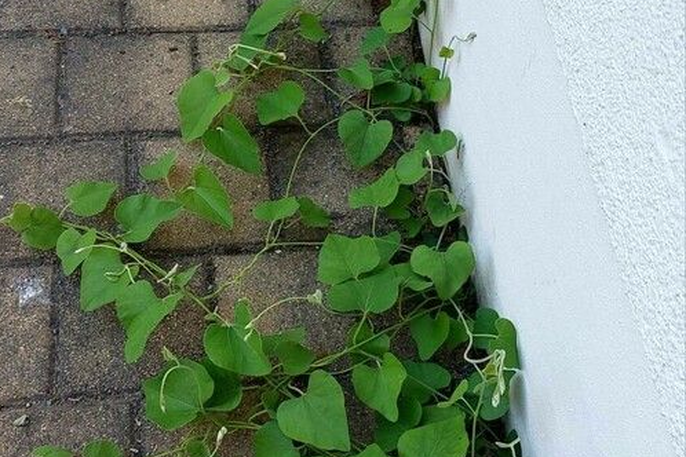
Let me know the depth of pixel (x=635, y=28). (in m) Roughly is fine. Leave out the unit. 1.1
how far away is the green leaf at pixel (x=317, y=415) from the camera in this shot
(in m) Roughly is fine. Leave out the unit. 1.3
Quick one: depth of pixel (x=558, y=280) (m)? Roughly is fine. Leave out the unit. 1.2
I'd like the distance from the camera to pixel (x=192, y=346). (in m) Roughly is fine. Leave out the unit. 1.4
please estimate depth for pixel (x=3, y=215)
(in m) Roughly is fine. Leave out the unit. 1.5
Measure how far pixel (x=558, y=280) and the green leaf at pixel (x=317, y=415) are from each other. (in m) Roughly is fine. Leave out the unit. 0.2
